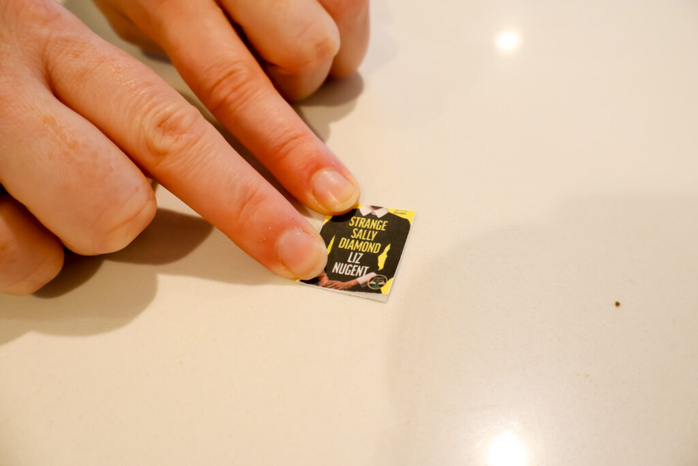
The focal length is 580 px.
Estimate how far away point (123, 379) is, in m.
0.117
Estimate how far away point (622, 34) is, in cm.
16.3
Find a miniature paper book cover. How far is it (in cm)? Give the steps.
Pixel: (364, 250)
Endpoints: (335, 289), (395, 209)
Apparent size = √((395 − 335)² + (289 − 209)²) = 100 px
Real size ≈ 2.2 cm
Distance from the camera = focal length × real size ÷ apparent size = 580 × 2.2 ÷ 100 = 12.8 cm
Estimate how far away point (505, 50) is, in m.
0.164
